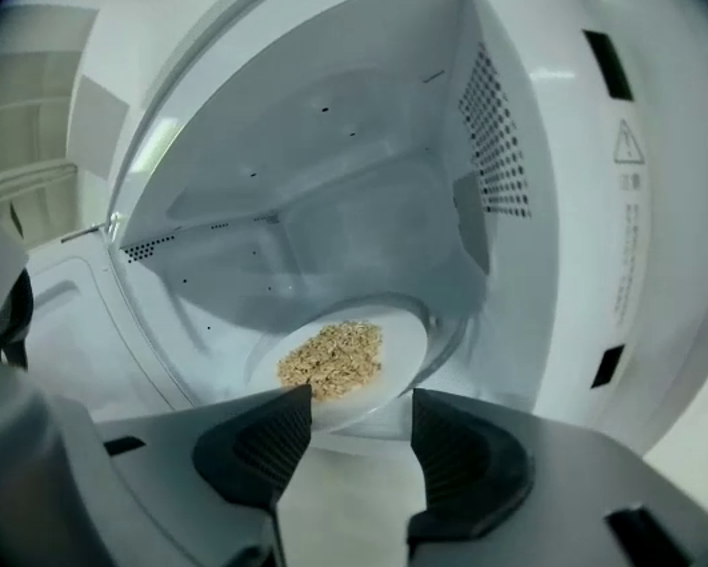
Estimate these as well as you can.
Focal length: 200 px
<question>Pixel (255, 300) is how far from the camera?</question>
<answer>30.3 centimetres</answer>
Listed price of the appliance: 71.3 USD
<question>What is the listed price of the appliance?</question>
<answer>71.3 USD</answer>
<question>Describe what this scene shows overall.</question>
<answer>A gripper with two dark-tipped fingers is in front of an open white microwave. Inside the microwave is a white plate with a pile of light brown, grainy food on it. The door is swung open to the left.</answer>
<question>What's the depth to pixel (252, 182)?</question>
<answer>20.7 centimetres</answer>
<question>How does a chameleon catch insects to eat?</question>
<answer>A chameleon shoots out its long, sticky tongue to catch insects.</answer>
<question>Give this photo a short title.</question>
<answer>A gripper reaches toward a plate of food in an open microwave.</answer>
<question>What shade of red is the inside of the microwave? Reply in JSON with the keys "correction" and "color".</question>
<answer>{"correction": "The inside of the microwave is not red.", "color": "white or pale grey"}</answer>
